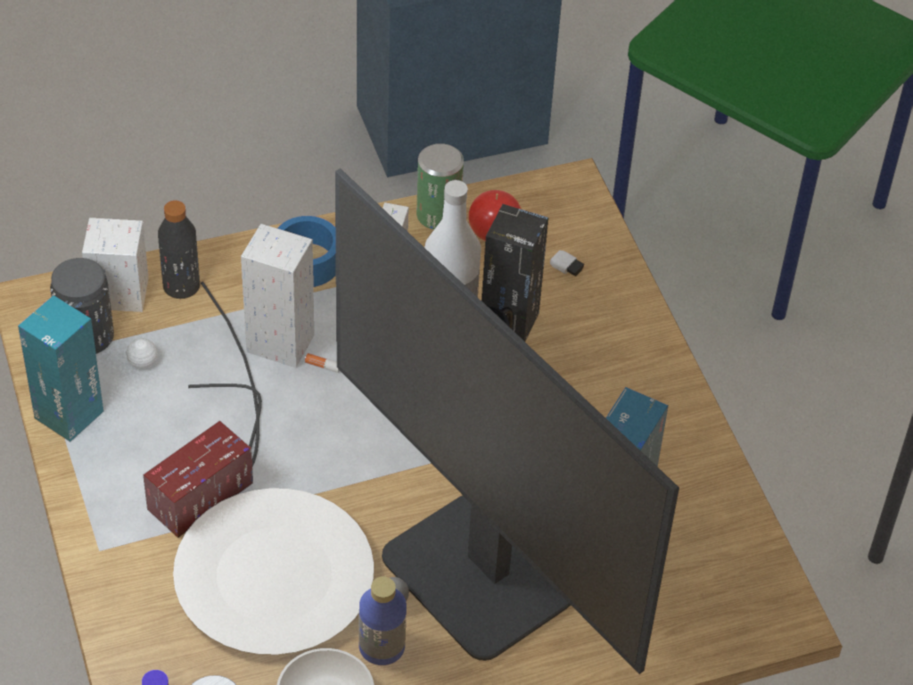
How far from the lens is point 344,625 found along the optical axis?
2777mm

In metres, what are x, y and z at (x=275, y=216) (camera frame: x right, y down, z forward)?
(-0.356, -0.249, 4.324)

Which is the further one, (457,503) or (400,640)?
(457,503)

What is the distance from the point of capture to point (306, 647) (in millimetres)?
2754

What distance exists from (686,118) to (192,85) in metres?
1.028

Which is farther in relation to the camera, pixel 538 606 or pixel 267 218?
pixel 267 218

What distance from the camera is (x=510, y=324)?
3.060 metres

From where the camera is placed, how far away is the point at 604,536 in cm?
249.7

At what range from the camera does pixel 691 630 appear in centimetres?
281.2

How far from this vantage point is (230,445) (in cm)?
287.6

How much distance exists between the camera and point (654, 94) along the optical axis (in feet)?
15.061

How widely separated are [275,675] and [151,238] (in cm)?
169.0

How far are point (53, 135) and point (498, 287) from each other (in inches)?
66.75

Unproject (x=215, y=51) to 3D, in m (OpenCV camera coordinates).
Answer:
(-0.509, -0.614, 4.626)

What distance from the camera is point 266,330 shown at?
3028mm

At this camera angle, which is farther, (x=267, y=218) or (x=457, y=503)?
(x=267, y=218)

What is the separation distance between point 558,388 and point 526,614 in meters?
0.493
